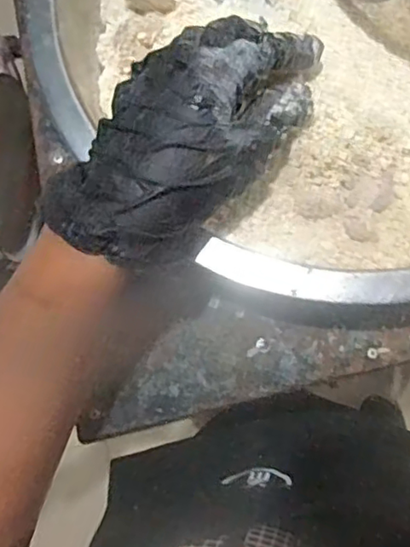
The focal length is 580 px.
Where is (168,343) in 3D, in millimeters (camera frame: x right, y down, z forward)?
(-21, 42, 382)

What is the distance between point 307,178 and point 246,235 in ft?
0.15

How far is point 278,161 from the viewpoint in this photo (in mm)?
314

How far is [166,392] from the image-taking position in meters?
0.38

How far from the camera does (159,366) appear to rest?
0.38 meters

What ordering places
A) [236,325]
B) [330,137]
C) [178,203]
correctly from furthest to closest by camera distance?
1. [236,325]
2. [330,137]
3. [178,203]

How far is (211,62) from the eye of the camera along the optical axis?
256 mm

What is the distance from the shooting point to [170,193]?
0.26 meters

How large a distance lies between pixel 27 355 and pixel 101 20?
0.25 metres

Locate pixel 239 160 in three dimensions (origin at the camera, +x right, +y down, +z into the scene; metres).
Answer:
(0.017, -0.054, 0.271)

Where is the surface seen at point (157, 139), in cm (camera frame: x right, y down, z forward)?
(-2.0, -6.0, 25.8)

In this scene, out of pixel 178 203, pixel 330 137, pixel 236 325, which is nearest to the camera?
pixel 178 203

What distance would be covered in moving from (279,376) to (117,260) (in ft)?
0.51

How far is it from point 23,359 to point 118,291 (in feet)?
0.17

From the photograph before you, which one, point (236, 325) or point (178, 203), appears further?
point (236, 325)

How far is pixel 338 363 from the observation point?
36.7cm

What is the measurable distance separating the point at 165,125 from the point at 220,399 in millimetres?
185

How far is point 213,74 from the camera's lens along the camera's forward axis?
256 millimetres

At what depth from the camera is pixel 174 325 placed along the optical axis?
0.38 metres

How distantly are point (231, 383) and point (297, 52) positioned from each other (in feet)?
0.67

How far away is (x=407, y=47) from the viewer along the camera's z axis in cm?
36.8
